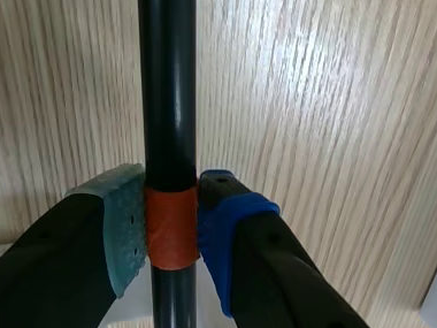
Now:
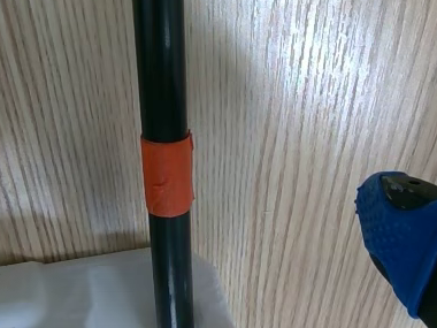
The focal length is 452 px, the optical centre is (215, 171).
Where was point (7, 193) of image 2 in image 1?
[23, 173]
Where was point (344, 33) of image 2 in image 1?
[343, 39]
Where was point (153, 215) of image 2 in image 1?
moved
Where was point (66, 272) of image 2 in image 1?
hidden
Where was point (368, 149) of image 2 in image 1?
[358, 146]
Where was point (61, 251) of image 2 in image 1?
hidden
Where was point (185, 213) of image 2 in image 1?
moved
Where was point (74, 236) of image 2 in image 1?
hidden
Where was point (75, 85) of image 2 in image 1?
[96, 74]
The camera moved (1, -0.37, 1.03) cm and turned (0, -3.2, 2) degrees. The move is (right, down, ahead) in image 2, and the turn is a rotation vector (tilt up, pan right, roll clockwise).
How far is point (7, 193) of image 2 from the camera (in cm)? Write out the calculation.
In image 1: (23, 173)
Lens distortion: small
With the camera's turn undone = (23, 173) rotated by (0, 3.2, -2) degrees = (52, 179)
Parallax in x = 52 − 7 = 45 px
Pixels from centre = 52 − 215 = -163 px
Depth = (focal length × move right − pixels from centre × move ahead) ÷ parallax = (452 × 1 − (-163) × 1.03) ÷ 45 = (452 − (-167.89)) ÷ 45 = 619.89 ÷ 45 = 13.8 cm
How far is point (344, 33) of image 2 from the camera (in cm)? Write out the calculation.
In image 1: (343, 39)
Lens distortion: small
With the camera's turn undone = (343, 39) rotated by (0, 3.2, -2) degrees = (366, 32)
Parallax in x = 366 − 344 = 22 px
Pixels from centre = 366 − 215 = 151 px
Depth = (focal length × move right − pixels from centre × move ahead) ÷ parallax = (452 × 1 − 151 × 1.03) ÷ 22 = (452 − 155.53) ÷ 22 = 296.47 ÷ 22 = 13.5 cm
